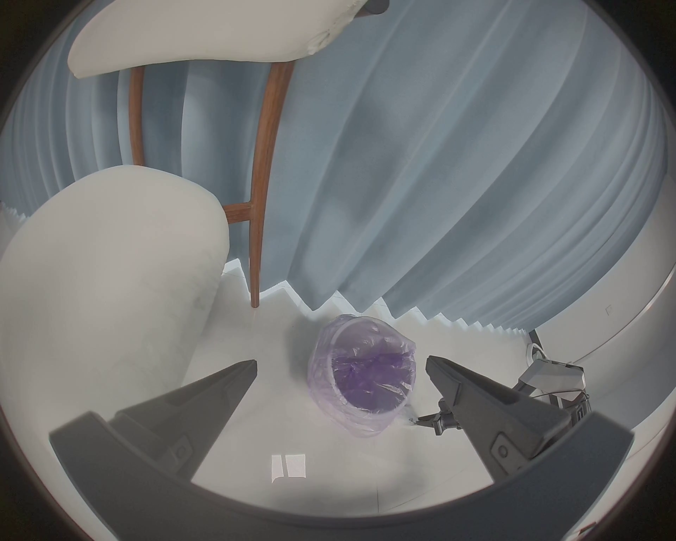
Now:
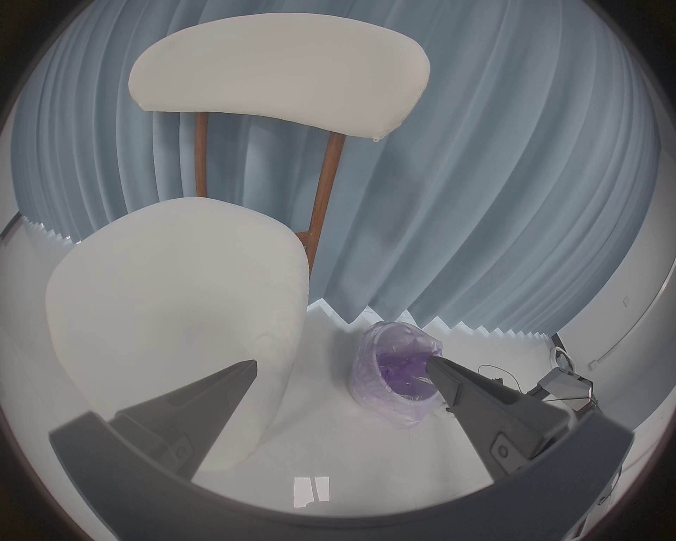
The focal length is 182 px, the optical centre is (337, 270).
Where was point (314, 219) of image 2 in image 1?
[254, 186]
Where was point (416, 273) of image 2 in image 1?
[392, 259]
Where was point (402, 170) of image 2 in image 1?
[379, 127]
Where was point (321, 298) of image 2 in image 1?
[284, 280]
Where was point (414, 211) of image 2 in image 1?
[391, 181]
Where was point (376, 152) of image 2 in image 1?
[347, 105]
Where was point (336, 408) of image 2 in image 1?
[294, 405]
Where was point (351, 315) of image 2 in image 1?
[315, 301]
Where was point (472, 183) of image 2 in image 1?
[469, 155]
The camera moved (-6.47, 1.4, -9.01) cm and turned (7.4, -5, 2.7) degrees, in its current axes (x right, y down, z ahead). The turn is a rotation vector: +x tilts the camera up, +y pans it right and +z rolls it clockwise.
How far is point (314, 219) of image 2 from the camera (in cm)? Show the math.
Match in image 1: (254, 186)
Lens distortion: too large to triangulate
Depth ≈ 37.3 cm
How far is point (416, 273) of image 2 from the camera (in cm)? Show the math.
Match in image 1: (392, 259)
Lens distortion: small
Without the rotation = (392, 259) rotated by (-7.4, 5, -2.7) degrees = (410, 280)
Disparity in y = 280 - 273 = 7 px, too small to triangulate
Depth ≈ 58.1 cm
